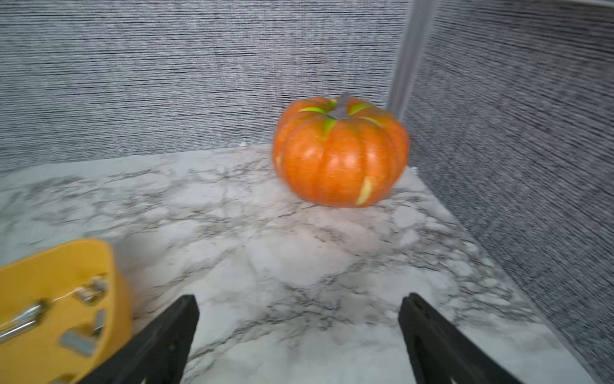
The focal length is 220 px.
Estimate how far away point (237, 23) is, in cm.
40.4
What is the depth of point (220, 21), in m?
0.398
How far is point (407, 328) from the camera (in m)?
0.095
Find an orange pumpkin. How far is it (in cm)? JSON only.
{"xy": [338, 156], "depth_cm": 28.9}
